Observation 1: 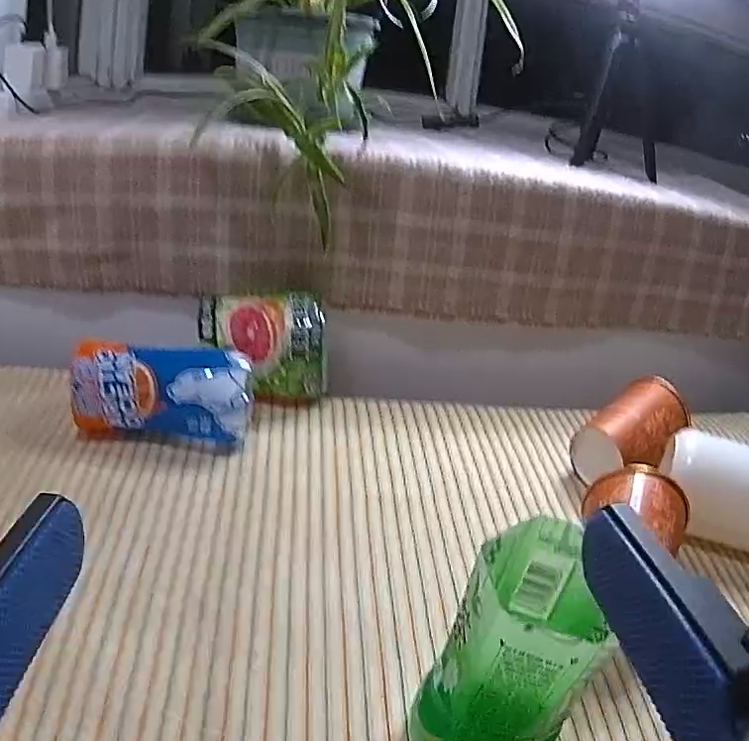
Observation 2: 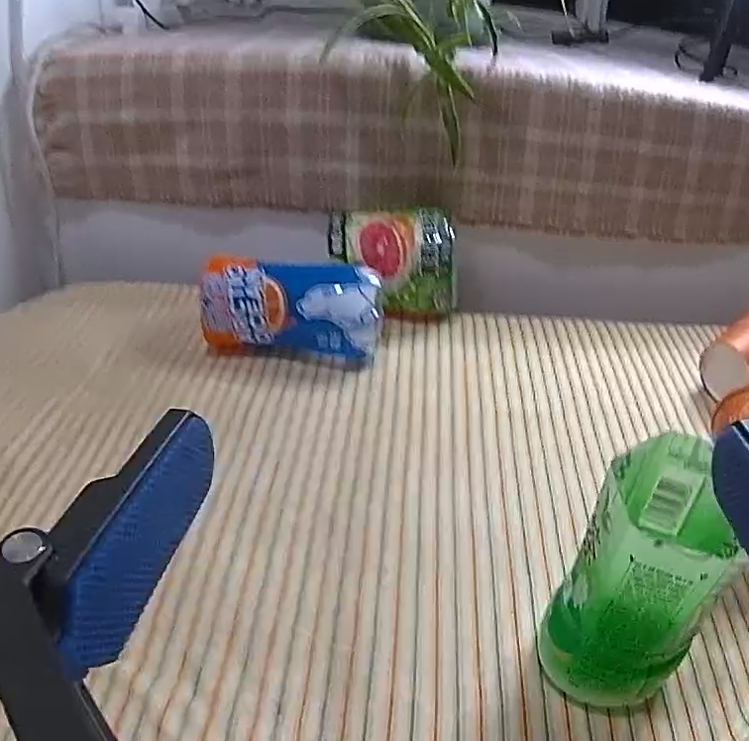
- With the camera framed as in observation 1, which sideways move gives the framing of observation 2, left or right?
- left
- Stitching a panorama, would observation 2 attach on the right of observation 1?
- no
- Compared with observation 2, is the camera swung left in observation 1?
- no
